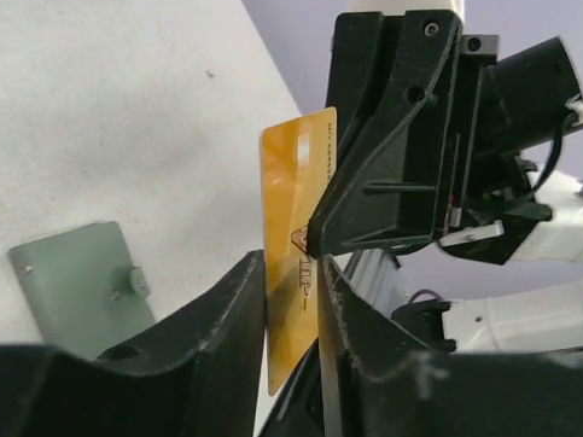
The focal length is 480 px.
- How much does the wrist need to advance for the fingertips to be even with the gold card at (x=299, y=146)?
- Roughly 2.6 centimeters.
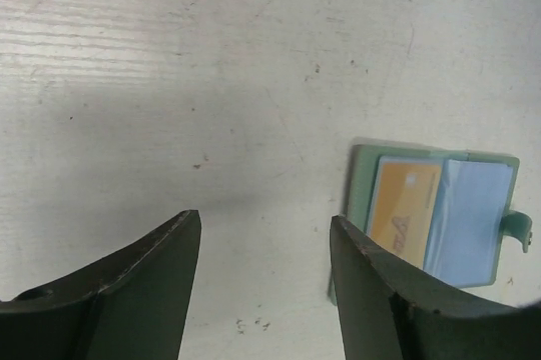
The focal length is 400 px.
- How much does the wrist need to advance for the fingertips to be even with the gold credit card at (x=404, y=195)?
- Roughly 6.8 centimeters.
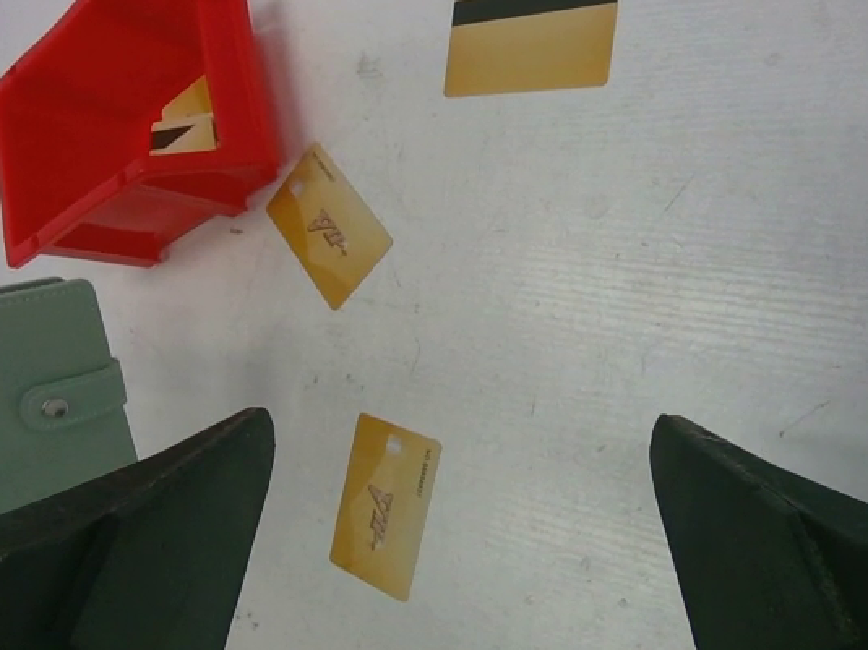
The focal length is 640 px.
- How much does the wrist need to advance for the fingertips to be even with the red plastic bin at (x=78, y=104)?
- Roughly 30.4 centimeters.
